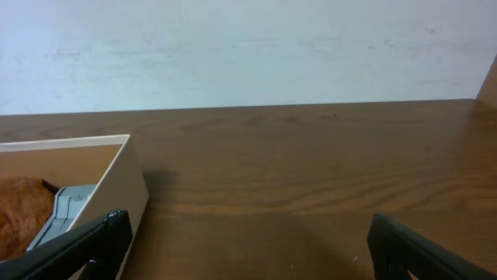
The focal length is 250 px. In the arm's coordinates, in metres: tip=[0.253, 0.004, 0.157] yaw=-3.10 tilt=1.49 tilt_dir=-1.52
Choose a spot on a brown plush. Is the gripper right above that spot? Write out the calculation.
Brown plush: pixel (26, 198)
Going straight down, the gripper lands: below the image
Error right in the image: about -0.230 m
Error up in the image: about 0.124 m
Image right, in the arm's axes = (cos(yaw), sin(yaw)) = (cos(-3.10), sin(-3.10)) = (-0.999, -0.042)
Image up, in the arm's axes = (-sin(yaw), cos(yaw)) = (0.042, -0.999)
Move = error right * image right + error up * image up = -0.230 * (-0.999, -0.042) + 0.124 * (0.042, -0.999) = (0.235, -0.114) m
Target = tip + move = (0.253, 0.004) + (0.235, -0.114) = (0.488, -0.110) m
Distance to move = sqrt(0.235^2 + (-0.114)^2) = 0.261 m
Lined up (within 0.02 m)? 0.261 >= 0.02, so no
